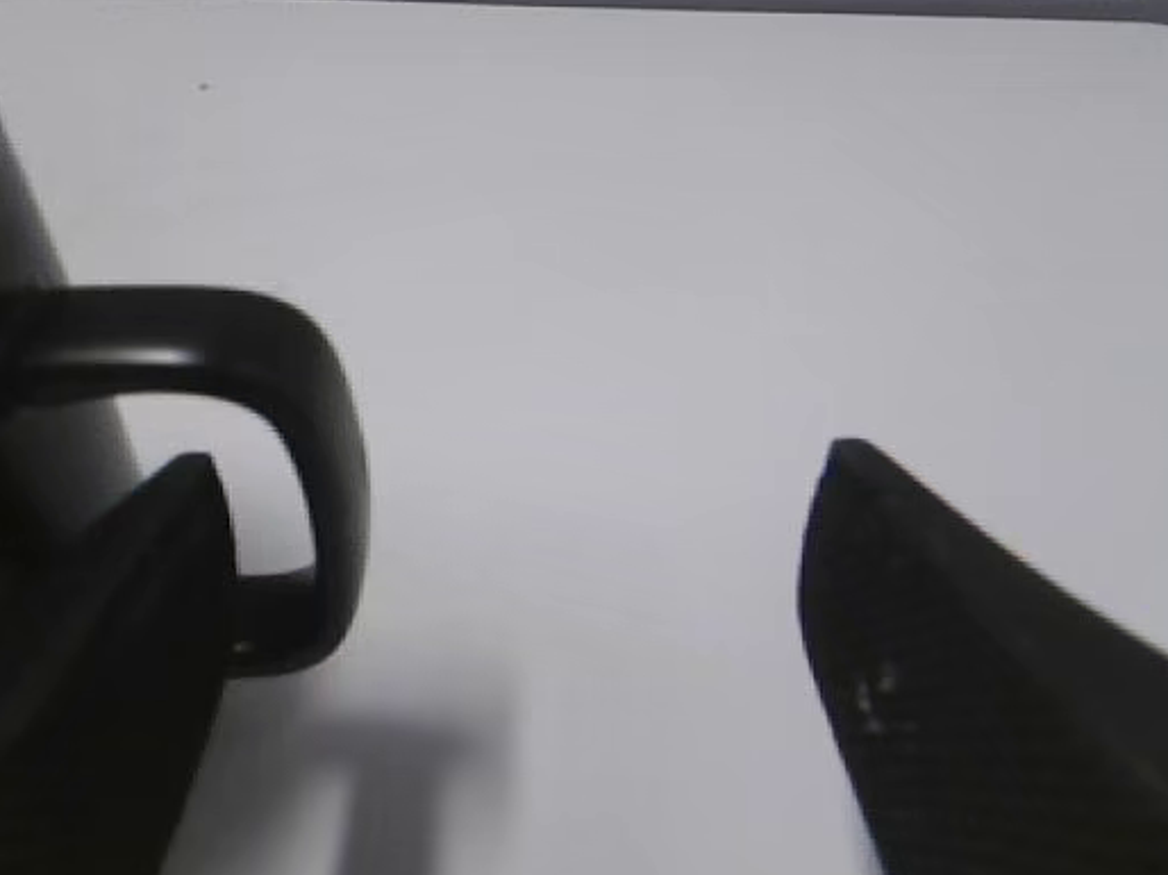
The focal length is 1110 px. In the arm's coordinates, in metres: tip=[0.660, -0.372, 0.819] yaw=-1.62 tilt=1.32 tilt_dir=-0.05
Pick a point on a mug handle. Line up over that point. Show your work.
Mug handle: pixel (242, 348)
Where the gripper would land: (523, 766)
Error right in the image ≈ -0.027 m
Error up in the image ≈ 0.005 m
Image right, in the arm's axes = (cos(yaw), sin(yaw)) = (cos(-1.62), sin(-1.62)) = (-0.049, -0.999)
Image up, in the arm's axes = (-sin(yaw), cos(yaw)) = (0.999, -0.049)
Move = error right · image right + error up · image up = -0.027 · (-0.049, -0.999) + 0.005 · (0.999, -0.049) = (0.006, 0.027) m
Target = tip + move = (0.660, -0.372) + (0.006, 0.027) = (0.666, -0.345) m
Length of the move = √(0.006² + 0.027²) = 0.028 m
Lined up before the move (within 0.02 m)? 0.028 ≥ 0.02, so no
